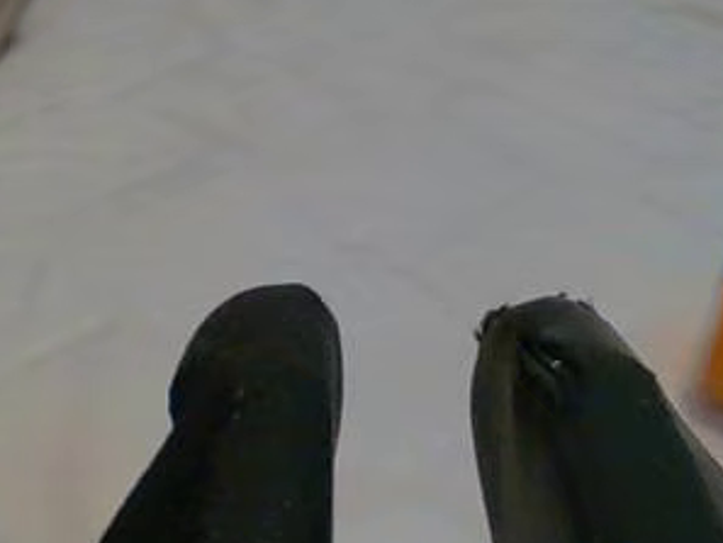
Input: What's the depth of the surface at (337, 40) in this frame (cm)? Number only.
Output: 62.0
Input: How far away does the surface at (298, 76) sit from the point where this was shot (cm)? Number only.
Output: 58.4
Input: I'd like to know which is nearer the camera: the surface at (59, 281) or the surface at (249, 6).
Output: surface at (59, 281)
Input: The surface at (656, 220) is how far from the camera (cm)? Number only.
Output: 45.9
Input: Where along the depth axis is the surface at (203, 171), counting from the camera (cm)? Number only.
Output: 50.7
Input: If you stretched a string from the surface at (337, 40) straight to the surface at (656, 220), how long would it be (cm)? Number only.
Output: 25.1
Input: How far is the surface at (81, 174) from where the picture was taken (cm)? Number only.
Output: 51.2
